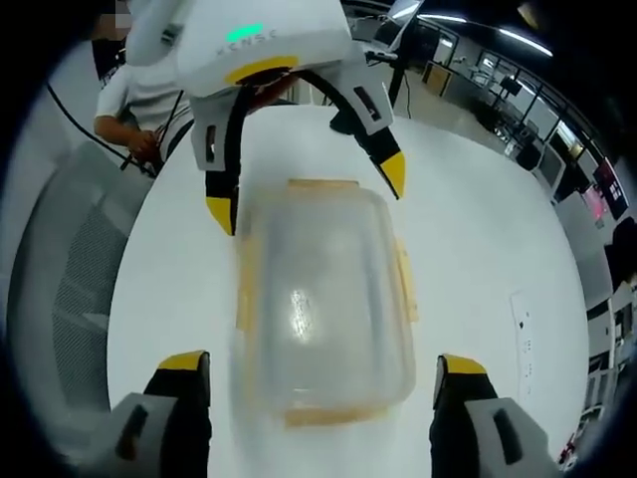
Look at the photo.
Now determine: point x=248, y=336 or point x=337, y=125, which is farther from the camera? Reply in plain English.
Point x=337, y=125 is more distant.
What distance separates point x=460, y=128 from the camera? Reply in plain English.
It's roughly 201.5 centimetres from the lens.
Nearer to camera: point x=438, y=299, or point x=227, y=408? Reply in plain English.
Should be point x=227, y=408.
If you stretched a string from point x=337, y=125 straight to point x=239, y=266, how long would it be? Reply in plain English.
I'd say 30.2 centimetres.
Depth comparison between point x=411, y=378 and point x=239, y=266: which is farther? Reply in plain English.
My answer is point x=239, y=266.
